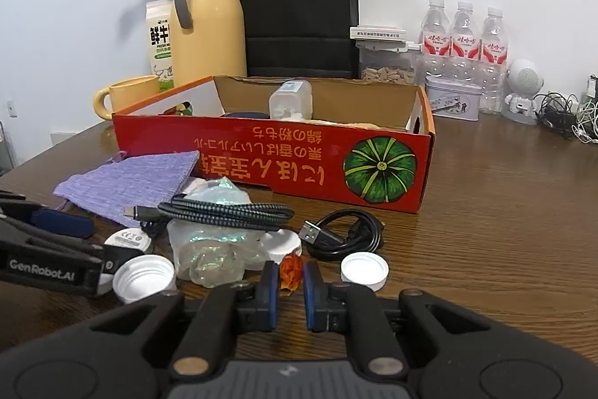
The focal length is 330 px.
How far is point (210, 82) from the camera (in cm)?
50.1
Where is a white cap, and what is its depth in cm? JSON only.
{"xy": [364, 268], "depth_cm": 19.6}
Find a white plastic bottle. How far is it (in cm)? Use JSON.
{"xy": [434, 28], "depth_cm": 56.5}
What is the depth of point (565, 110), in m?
0.483
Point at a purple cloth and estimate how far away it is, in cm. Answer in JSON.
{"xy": [144, 181], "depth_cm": 28.5}
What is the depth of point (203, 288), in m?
0.196
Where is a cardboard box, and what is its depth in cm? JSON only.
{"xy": [360, 165], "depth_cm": 26.0}
